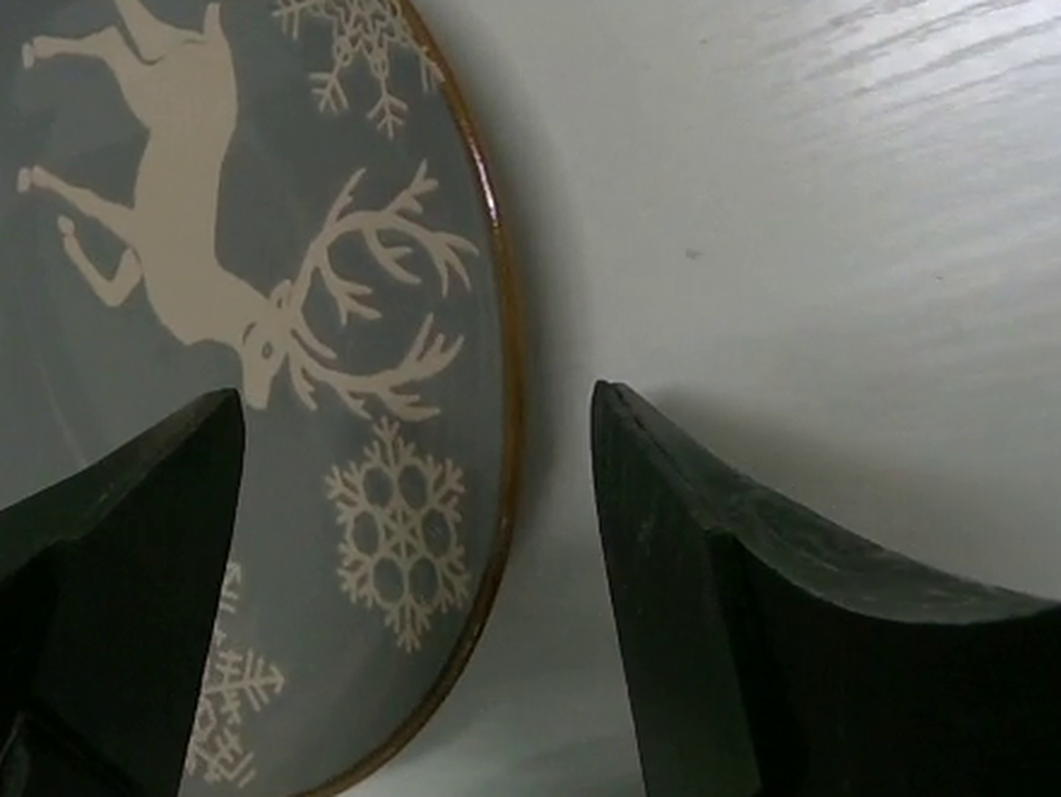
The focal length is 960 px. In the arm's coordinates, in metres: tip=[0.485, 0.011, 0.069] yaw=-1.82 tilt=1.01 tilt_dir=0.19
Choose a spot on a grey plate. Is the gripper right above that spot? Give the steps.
Grey plate: pixel (157, 229)
Spot straight below the gripper: (492, 391)
Gap right in the image: about -0.095 m
Gap up in the image: about 0.032 m
Image right, in the arm's axes = (cos(yaw), sin(yaw)) = (cos(-1.82), sin(-1.82)) = (-0.247, -0.969)
Image up, in the arm's axes = (-sin(yaw), cos(yaw)) = (0.969, -0.247)
Move = gap right * image right + gap up * image up = -0.095 * (-0.247, -0.969) + 0.032 * (0.969, -0.247) = (0.054, 0.084) m
Goal = tip + move = (0.485, 0.011) + (0.054, 0.084) = (0.539, 0.095) m
Length of the move = sqrt(0.054^2 + 0.084^2) = 0.100 m
Lined up (within 0.02 m)? 0.100 >= 0.02, so no
